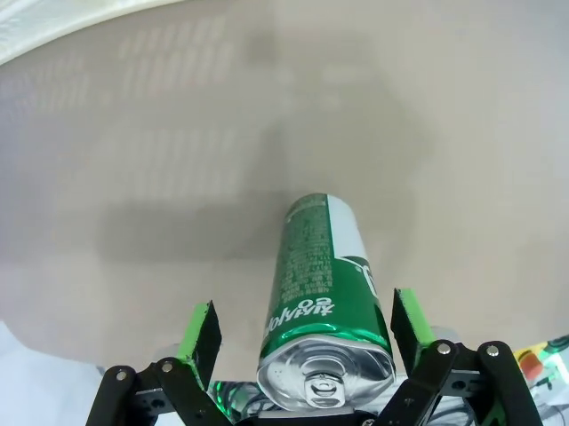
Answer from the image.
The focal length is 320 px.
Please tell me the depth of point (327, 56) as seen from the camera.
~18.4 cm.
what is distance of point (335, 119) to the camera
~20.0 cm.
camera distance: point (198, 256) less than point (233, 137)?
No.
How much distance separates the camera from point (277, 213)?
~22.8 cm.
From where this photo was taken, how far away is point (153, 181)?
~22.1 cm.
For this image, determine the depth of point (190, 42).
~18.1 cm.
